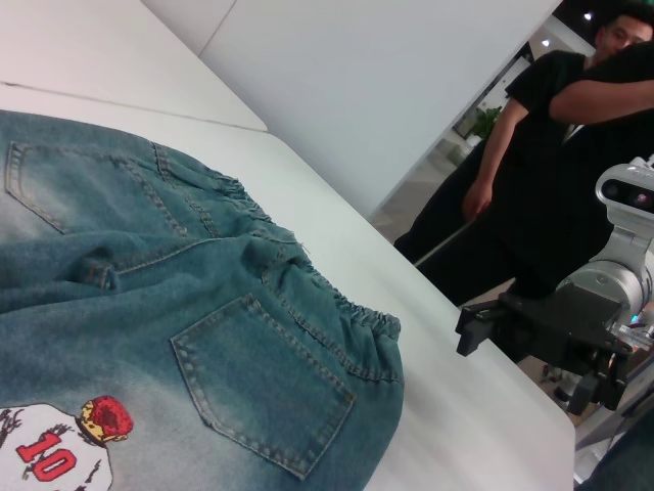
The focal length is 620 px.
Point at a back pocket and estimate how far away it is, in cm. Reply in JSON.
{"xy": [260, 388], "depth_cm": 39.9}
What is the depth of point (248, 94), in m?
0.975
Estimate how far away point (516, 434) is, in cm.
64.2
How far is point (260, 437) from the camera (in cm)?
36.2
